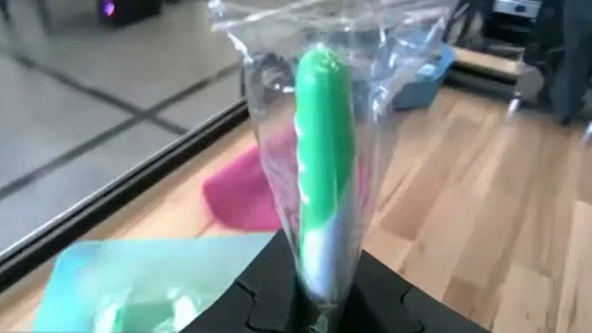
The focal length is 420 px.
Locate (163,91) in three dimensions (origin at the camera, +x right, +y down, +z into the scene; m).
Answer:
(-0.819, -0.458, 2.537)

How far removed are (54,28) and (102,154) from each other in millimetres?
1982

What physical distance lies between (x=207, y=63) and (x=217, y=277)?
108.22 inches

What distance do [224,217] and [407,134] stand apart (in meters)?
0.300

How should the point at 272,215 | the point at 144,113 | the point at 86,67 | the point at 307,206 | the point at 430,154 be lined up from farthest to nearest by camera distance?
the point at 86,67, the point at 144,113, the point at 430,154, the point at 272,215, the point at 307,206

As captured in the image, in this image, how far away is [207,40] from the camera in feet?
10.726

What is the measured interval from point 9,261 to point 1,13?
415.6 centimetres

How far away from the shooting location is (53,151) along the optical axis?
197.7cm

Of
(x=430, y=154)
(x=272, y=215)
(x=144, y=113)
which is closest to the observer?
(x=272, y=215)

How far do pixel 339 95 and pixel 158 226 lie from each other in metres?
0.388

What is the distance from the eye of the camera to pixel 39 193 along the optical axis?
5.630 feet

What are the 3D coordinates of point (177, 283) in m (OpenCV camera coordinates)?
(-0.101, 0.100, 0.345)

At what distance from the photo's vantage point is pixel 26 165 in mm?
1868

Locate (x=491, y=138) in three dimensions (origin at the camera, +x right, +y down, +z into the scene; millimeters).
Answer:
(271, -39, 598)

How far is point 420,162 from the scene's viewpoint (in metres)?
0.538

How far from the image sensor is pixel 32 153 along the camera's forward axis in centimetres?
194.6

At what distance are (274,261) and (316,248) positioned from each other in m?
0.016

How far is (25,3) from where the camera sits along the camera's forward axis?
146.83 inches

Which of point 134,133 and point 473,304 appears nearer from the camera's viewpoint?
point 473,304

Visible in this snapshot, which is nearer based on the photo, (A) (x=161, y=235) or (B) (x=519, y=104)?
(A) (x=161, y=235)

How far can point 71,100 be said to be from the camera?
2.391 metres

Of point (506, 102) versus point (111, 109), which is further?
point (111, 109)

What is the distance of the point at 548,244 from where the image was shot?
43.4cm
